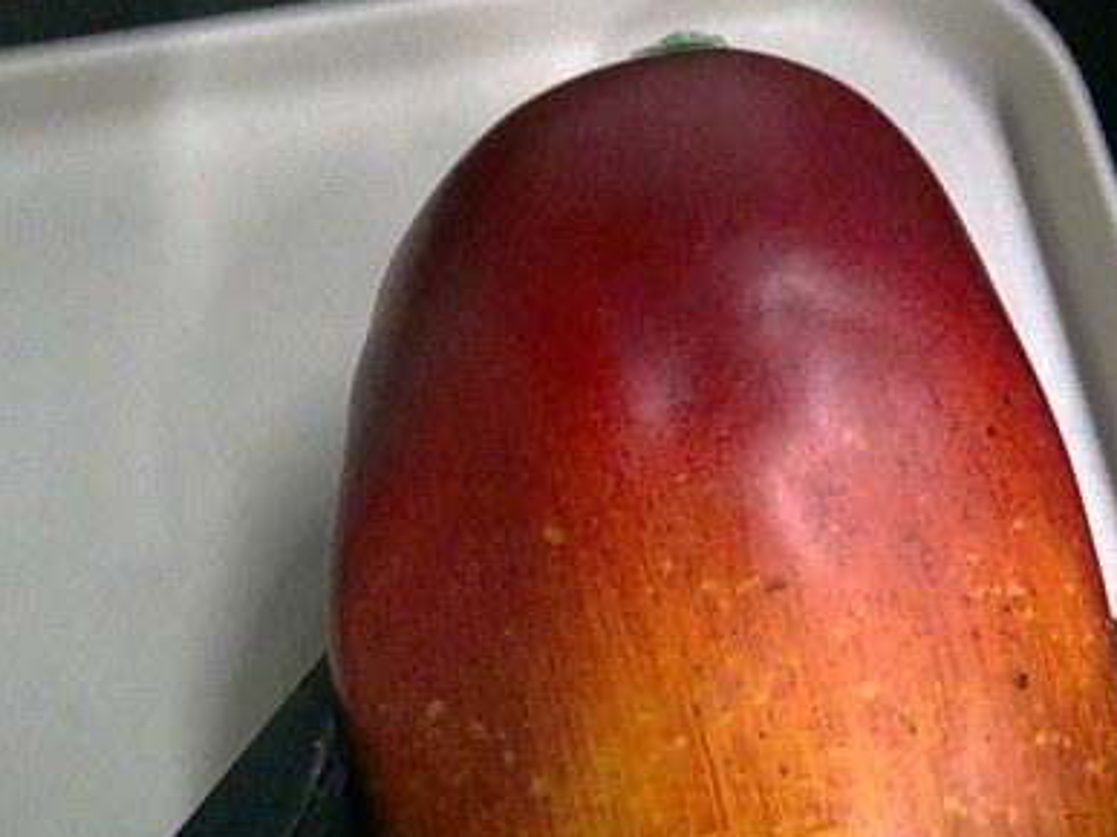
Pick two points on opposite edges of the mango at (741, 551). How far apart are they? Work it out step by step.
Real span ≈ 5.4 cm
Edges: (336, 551), (1092, 551)
Span in the image = 1092 - 336 = 756 px
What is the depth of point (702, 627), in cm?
7.0
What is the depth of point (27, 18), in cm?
18.0
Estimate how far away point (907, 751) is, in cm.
6.9
